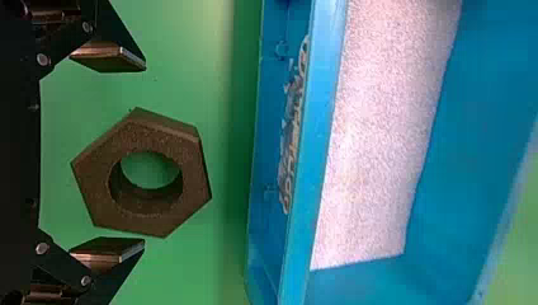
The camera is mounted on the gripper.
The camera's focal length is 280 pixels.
Is the nut at pixel (130,207) more than 60 millimetres wide, edge to edge? Answer in JSON.
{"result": true}
